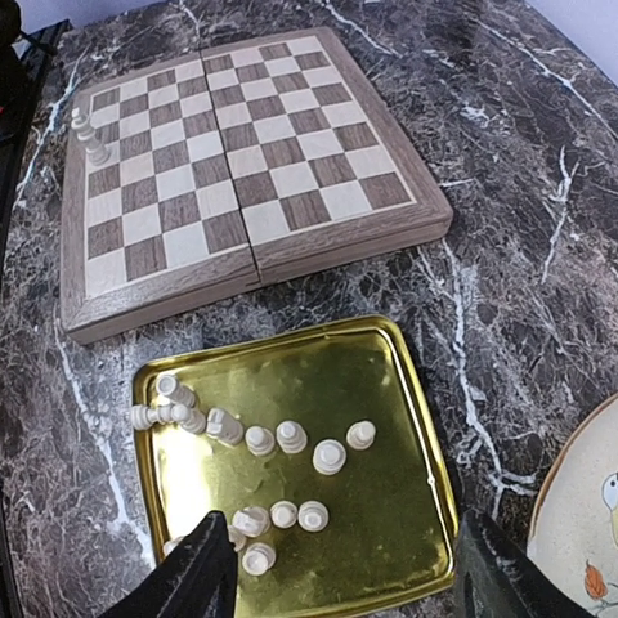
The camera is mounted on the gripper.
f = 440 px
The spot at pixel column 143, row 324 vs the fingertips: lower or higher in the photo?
higher

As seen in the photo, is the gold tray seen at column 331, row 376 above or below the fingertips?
above

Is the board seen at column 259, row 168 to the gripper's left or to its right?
left

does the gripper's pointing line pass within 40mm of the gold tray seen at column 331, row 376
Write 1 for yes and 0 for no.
0

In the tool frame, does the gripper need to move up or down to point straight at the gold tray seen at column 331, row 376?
down

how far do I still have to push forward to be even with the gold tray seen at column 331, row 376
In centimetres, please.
16.6cm

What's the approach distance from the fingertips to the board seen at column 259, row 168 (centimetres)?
27.0cm

